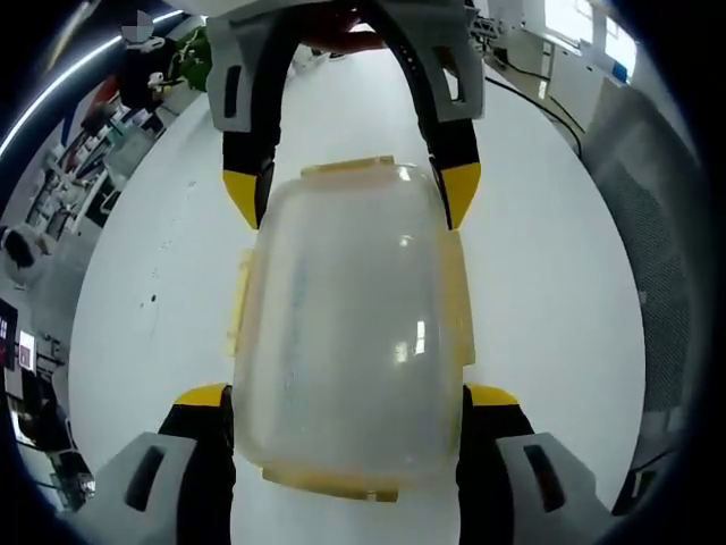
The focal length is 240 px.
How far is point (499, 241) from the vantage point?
169 millimetres

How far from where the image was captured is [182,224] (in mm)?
297

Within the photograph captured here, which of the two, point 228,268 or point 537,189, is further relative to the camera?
point 228,268

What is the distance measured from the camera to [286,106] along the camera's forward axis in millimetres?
360

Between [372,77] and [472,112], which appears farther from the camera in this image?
[372,77]

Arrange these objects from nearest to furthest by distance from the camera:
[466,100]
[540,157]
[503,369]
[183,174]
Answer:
[466,100] < [503,369] < [540,157] < [183,174]

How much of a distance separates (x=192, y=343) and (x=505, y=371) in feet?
0.95

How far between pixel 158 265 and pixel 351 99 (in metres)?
0.40

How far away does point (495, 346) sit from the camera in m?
0.14

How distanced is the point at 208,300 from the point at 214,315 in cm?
2.3

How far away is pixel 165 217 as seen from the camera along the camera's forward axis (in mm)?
331

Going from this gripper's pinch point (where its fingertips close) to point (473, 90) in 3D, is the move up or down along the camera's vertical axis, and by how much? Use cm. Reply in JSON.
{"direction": "up", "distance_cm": 12.8}

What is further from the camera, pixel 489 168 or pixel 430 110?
pixel 489 168

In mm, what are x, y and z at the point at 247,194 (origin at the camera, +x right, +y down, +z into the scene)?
(-60, -43, 115)

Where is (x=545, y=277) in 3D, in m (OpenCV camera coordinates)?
(0.147, 0.002, 0.148)

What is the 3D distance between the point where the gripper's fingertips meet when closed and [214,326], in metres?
0.16

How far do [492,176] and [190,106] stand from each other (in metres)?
1.21

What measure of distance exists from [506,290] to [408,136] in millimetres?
198

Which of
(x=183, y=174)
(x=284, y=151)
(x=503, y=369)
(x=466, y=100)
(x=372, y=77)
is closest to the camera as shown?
(x=466, y=100)

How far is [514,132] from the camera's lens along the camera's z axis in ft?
0.69

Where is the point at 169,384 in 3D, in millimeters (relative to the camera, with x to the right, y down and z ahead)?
(-221, 128, 193)

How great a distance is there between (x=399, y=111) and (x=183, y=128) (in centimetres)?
81.1

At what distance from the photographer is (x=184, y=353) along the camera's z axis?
203 mm

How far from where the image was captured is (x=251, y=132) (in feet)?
0.29

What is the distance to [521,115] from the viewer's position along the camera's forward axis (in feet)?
0.72

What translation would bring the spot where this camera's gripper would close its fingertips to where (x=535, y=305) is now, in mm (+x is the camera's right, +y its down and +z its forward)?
(135, -27, 18)

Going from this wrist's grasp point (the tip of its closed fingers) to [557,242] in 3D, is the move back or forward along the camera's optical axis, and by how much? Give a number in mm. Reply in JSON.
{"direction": "forward", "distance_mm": 29}
